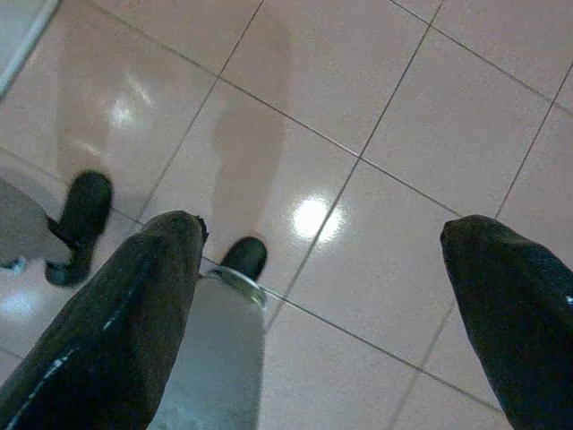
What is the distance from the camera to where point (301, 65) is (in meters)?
0.647

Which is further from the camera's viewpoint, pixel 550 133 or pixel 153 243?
pixel 550 133

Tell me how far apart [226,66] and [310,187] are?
25.7 centimetres

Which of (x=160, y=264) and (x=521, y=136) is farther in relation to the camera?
(x=521, y=136)

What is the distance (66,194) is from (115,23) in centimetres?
30.0

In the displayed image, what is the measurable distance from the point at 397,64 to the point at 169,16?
1.351 ft

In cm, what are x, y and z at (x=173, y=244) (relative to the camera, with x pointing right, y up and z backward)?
(-2.4, -0.7, -7.7)

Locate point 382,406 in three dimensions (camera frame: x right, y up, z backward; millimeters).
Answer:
(171, -354, -649)

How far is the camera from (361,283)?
2.141ft

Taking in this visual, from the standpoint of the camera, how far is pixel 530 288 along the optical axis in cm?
6.4

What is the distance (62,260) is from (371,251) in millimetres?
507

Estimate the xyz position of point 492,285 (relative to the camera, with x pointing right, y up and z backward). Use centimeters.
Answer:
(4.3, -1.6, -7.6)

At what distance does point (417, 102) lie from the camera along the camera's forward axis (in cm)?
67.0

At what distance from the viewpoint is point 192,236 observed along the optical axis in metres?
0.091

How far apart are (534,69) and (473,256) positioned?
0.806 metres

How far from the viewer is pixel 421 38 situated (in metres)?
0.673

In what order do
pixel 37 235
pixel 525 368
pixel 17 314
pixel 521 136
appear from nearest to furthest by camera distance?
1. pixel 525 368
2. pixel 37 235
3. pixel 17 314
4. pixel 521 136

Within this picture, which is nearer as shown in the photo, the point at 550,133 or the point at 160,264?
the point at 160,264

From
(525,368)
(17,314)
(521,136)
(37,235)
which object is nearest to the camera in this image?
(525,368)

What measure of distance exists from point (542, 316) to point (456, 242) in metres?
0.032

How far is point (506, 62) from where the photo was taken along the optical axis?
0.694 m

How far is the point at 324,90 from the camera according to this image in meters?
0.650

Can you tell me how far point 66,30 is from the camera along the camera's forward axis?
605mm
